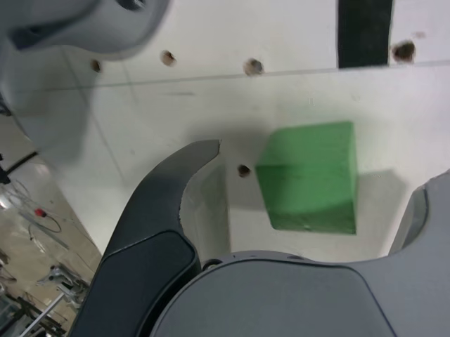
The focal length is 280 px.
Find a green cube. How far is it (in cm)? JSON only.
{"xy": [310, 175], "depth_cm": 11.7}
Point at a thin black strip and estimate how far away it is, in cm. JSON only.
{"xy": [364, 31], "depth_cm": 11.4}
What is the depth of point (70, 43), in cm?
15.2
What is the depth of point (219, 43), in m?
0.142
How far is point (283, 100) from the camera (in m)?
0.146
